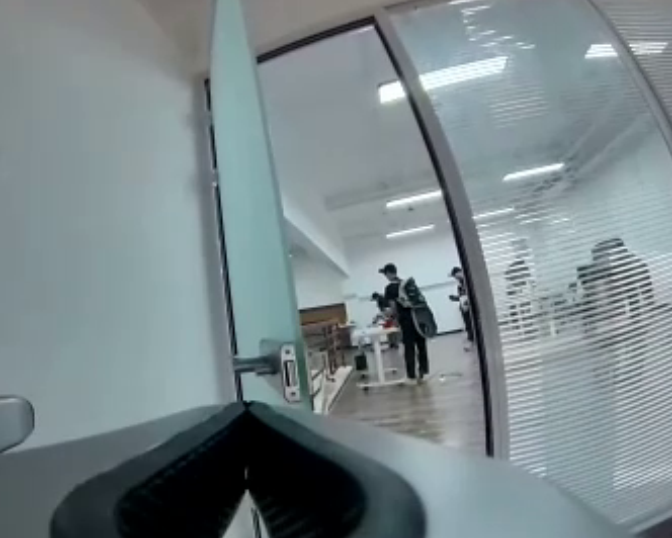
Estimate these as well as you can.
Depth reading at the corridor @ (430, 411)? Roughly is fine. Answer in a sentence. Seen from the camera, the corridor @ (430, 411) lies at a depth of 2.88 m.
Depth reading at pixel (478, 340)? Roughly is fine. Answer in a sentence. Seen from the camera, pixel (478, 340) lies at a depth of 0.99 m.
Depth reading at pixel (351, 90)? Roughly is fine. Answer in a sentence. Seen from the camera, pixel (351, 90) lies at a depth of 2.81 m.
Depth reading at pixel (500, 276)? Roughly is fine. Answer in a sentence. Seen from the camera, pixel (500, 276) lies at a depth of 1.00 m.
Depth reading at pixel (233, 346)? Roughly is fine. Answer in a sentence. Seen from the camera, pixel (233, 346) lies at a depth of 1.13 m.
Depth reading at pixel (420, 395)? Roughly is fine. Answer in a sentence. Seen from the camera, pixel (420, 395) lies at a depth of 3.38 m.
Okay, pixel (150, 112) versus pixel (53, 124): which one's closer to the camera? Answer in a sentence. Of pixel (150, 112) and pixel (53, 124), the lower depth value goes to pixel (53, 124).
How much distance lies between pixel (351, 90) and the corridor @ (430, 411), point to point? Roughly is fine. Answer in a sentence. The real-world distance between pixel (351, 90) and the corridor @ (430, 411) is approximately 3.21 m.
